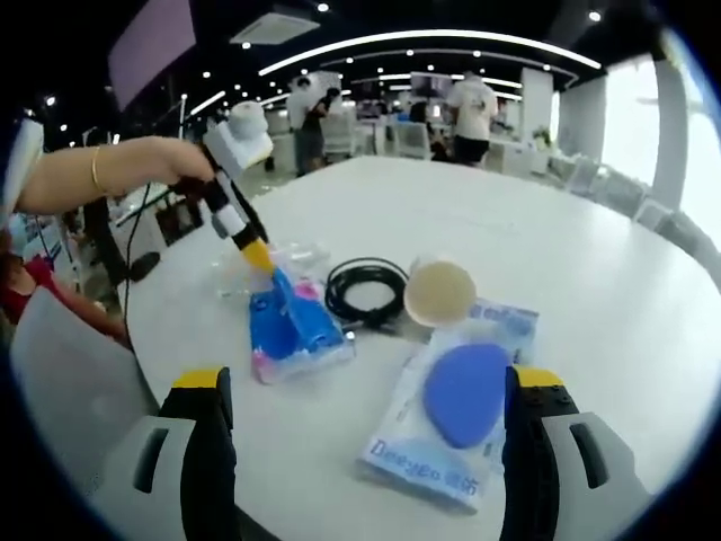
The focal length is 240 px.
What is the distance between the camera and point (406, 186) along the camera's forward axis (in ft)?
2.167

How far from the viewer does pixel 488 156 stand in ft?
8.019

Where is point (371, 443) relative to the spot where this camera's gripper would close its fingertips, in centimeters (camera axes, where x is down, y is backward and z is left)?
(7.5, -1.3, 0.7)

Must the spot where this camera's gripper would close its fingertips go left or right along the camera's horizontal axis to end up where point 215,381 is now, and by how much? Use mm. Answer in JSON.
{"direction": "left", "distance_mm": 74}

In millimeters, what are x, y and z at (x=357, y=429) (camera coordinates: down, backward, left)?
(135, -163, 7)

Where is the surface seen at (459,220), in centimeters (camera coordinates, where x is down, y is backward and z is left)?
(-9.5, -46.5, -19.4)

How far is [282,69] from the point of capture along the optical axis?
12.323 ft

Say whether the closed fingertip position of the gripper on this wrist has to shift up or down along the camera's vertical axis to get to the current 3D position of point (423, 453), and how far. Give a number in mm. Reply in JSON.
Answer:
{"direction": "down", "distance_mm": 87}

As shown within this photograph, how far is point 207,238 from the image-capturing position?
47.0 cm

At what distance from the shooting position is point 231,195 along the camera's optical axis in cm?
21.0

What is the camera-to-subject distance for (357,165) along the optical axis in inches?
37.33

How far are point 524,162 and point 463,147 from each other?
899 mm

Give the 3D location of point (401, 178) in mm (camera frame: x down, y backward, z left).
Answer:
(-285, -738, -116)

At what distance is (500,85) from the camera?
11.240ft

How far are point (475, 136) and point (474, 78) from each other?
70.9 centimetres

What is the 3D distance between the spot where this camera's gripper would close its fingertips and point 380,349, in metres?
0.108

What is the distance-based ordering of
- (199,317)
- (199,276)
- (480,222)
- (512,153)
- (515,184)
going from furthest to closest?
(512,153) > (515,184) > (480,222) > (199,276) > (199,317)

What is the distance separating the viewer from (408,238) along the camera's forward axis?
0.411m

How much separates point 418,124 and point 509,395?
2595 millimetres

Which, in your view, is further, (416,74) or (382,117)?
(382,117)

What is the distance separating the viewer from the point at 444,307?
22.3cm

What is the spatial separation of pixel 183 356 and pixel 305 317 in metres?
0.174

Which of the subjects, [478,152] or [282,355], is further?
[478,152]

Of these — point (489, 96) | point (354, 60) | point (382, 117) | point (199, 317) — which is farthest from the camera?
point (354, 60)

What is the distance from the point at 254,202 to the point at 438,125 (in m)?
2.415

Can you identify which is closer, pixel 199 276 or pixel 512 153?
pixel 199 276

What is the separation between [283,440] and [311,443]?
2.5 centimetres
